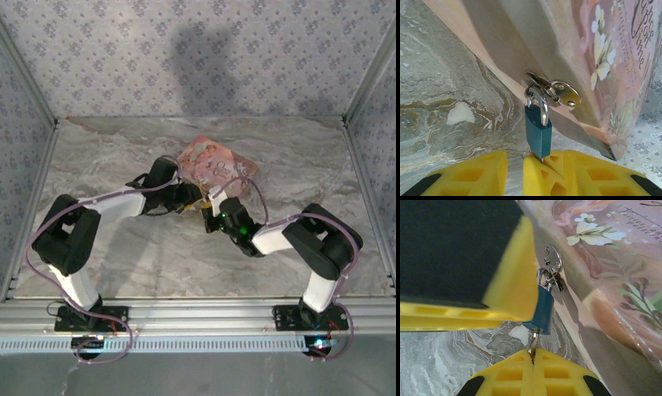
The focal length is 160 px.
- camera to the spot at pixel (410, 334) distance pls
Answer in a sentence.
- The spot at pixel (410, 334) lies at roughly 171 mm from the camera.
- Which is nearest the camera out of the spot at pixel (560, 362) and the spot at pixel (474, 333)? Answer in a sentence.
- Checking the spot at pixel (560, 362) against the spot at pixel (474, 333), the one with less depth is the spot at pixel (560, 362).
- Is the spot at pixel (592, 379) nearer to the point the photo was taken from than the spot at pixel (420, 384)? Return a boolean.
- True
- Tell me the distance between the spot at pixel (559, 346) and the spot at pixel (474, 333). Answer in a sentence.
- The real-world distance between the spot at pixel (559, 346) and the spot at pixel (474, 333) is approximately 85 mm.
